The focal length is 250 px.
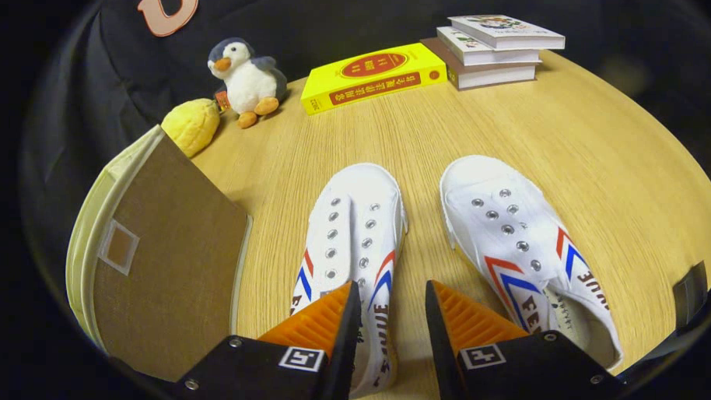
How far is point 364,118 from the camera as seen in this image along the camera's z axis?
38.2cm

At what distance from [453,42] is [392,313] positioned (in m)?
0.497

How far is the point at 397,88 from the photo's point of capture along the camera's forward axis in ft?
1.326

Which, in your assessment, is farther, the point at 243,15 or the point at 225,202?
the point at 243,15

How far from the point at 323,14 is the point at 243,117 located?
0.401 m

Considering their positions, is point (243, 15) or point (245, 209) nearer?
point (245, 209)

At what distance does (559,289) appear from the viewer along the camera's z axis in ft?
0.360

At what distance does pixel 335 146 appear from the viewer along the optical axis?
35.5 centimetres

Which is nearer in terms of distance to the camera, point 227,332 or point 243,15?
point 227,332

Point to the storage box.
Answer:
(156, 257)

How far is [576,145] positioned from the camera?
0.215m

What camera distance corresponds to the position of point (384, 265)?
168mm

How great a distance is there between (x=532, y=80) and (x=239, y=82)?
57.1 cm

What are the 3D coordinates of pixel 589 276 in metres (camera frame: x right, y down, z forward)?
(0.141, 0.060, 0.102)

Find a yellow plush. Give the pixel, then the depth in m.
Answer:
(191,125), 0.447 m

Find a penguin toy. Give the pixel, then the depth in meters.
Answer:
(246, 82), 0.436 meters

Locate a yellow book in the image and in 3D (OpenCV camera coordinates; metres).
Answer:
(373, 77), at (0.024, -0.240, 0.390)

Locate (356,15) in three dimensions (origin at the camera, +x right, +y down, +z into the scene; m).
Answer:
(-0.019, -0.564, 0.513)

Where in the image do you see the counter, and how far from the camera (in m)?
(584,149), 0.207 m

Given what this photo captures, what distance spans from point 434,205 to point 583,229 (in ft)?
0.485

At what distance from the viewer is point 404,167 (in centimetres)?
28.7

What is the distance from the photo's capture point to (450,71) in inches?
14.14
